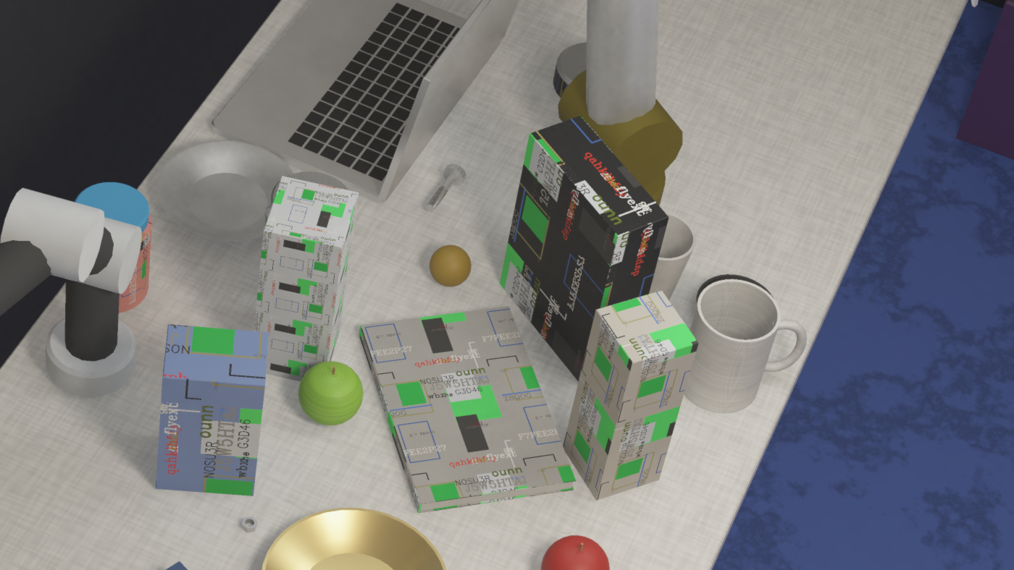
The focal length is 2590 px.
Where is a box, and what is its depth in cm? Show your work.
Location: (304, 274)
Endpoints: (259, 274), (346, 286)
Span in pixels = sqrt((346 - 259)**2 + (286 - 274)**2) = 88 px
Real span ~ 8.4 cm
Depth = focal length * real span / span in pixels = 2590 * 8.4 / 88 = 247.2 cm
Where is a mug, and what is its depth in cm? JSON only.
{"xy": [735, 345], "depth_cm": 250.3}
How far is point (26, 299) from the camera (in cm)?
324.5
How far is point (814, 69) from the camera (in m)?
2.950
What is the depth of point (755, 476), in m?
3.760
